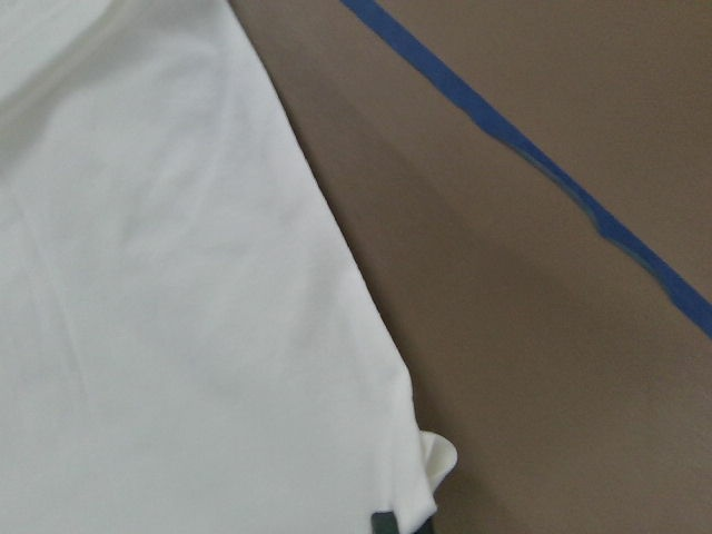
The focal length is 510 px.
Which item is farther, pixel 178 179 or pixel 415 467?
pixel 178 179

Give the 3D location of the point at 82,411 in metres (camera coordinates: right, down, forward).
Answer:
(-0.121, 0.064, 0.226)

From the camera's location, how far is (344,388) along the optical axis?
0.703 feet

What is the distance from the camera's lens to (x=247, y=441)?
0.719 feet

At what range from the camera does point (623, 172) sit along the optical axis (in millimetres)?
209

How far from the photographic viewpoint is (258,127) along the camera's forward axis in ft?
0.72

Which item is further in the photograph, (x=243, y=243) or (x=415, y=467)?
(x=243, y=243)

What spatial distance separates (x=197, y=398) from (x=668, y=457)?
0.20 meters

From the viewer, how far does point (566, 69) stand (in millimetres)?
211

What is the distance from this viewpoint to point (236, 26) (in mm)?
221

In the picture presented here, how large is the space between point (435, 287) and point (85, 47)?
186 mm

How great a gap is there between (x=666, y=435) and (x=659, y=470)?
0.57 inches

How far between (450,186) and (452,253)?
0.092 ft

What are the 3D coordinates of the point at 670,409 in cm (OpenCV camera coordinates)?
(12.7, 5.9, 20.9)

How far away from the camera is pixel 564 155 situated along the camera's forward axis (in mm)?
211

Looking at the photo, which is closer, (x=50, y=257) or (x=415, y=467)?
(x=415, y=467)

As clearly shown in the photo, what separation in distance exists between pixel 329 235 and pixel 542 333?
9.7 centimetres

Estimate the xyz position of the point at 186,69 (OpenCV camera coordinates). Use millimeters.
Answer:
(-74, -85, 223)

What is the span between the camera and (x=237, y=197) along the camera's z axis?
0.22m

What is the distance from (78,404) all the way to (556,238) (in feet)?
0.71

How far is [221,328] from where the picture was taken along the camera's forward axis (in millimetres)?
221
